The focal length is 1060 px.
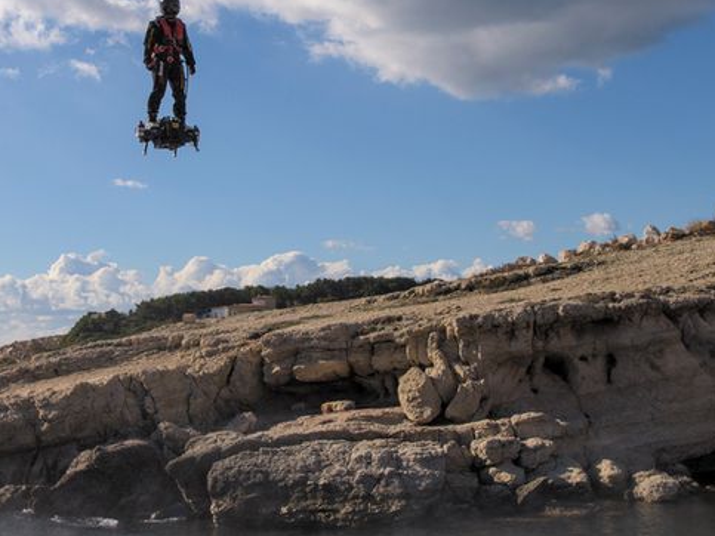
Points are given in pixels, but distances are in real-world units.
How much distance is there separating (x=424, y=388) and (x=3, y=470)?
1017cm

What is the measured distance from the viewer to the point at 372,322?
26387mm

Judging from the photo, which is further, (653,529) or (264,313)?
(264,313)

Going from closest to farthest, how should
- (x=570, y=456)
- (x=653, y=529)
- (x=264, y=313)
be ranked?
(x=653, y=529) → (x=570, y=456) → (x=264, y=313)

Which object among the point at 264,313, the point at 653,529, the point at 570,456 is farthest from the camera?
the point at 264,313

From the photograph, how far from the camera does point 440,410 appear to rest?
79.3 ft

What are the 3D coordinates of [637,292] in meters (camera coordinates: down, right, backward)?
(0.59, 6.79, -26.71)

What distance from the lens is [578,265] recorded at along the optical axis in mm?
33565

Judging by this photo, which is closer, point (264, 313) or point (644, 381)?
point (644, 381)

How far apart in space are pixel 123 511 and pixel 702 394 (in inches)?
537

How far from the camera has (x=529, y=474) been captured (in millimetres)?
23068

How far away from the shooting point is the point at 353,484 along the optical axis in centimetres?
2154

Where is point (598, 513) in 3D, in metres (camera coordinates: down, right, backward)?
(4.85, 4.73, -21.70)

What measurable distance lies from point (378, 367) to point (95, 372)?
7.71 meters

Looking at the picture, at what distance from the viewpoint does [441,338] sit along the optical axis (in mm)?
24785

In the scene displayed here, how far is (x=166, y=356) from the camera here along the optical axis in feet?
92.6

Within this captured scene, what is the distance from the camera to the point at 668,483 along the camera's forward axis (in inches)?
917

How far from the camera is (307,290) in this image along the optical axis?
57463 mm

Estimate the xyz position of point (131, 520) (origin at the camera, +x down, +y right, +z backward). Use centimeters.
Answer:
(541, -486, -2247)

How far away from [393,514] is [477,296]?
10948 millimetres

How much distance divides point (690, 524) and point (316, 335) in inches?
374

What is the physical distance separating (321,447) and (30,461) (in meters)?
7.48

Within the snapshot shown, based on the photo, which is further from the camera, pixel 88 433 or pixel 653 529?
pixel 88 433
